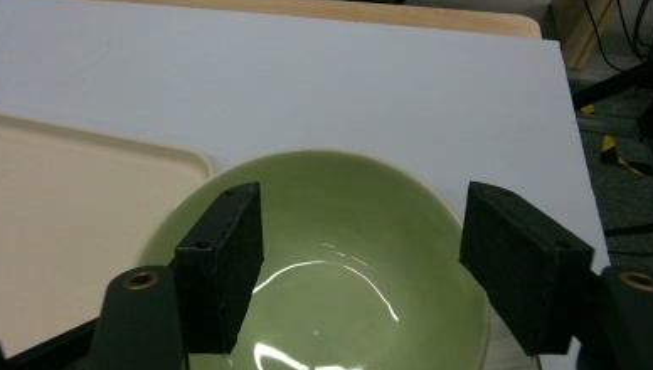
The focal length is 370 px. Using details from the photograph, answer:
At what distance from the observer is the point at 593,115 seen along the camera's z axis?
53.72 inches

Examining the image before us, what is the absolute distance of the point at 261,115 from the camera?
0.29m

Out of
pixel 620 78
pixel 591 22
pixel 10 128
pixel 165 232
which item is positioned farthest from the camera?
pixel 591 22

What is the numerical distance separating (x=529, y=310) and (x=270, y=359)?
12.8 centimetres

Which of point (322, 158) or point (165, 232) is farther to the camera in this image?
point (322, 158)

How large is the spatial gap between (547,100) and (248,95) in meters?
0.24

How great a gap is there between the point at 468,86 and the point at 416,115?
0.06 metres

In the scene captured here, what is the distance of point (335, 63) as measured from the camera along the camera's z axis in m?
0.34

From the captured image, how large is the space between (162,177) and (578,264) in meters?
0.24

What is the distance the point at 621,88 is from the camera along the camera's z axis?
46.48 inches

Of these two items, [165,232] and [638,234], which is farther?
[638,234]

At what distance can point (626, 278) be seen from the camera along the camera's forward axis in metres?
0.06

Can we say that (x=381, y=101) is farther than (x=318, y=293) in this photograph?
Yes

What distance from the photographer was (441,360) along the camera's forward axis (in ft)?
0.46

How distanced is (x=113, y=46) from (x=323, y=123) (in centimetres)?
26.1

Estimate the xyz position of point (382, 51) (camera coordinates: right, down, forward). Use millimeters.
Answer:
(53, -126, 344)

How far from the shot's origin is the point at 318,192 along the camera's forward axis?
0.17 metres

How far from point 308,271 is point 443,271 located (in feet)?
0.23

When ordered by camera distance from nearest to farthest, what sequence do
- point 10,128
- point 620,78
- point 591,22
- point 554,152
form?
point 554,152 → point 10,128 → point 620,78 → point 591,22

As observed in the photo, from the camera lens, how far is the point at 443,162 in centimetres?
24.8

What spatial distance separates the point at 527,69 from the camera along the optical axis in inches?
12.29

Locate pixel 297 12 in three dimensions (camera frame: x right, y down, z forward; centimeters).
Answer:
(-3.5, -20.7, 43.7)

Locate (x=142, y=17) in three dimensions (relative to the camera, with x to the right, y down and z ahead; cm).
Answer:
(-21.3, -19.4, 42.3)
